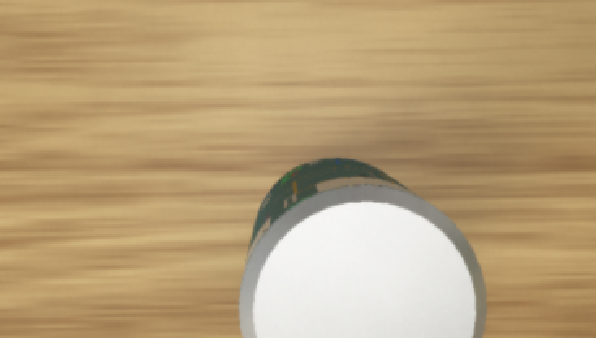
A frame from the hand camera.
Relative to the camera, the surface at (348,174) sits at a depth of 250 millimetres.
From the viewpoint of this photo, the can at (359,296) is 216 millimetres away.
Between the surface at (320,327) and the surface at (535,254), the one that comes first in depth is the surface at (320,327).
In this image, the depth of the surface at (385,277) is roughly 215 millimetres.
In camera coordinates, the surface at (414,5) has a depth of 331 millimetres.
Seen from the camera, the surface at (489,15) lies at a depth of 332 millimetres.
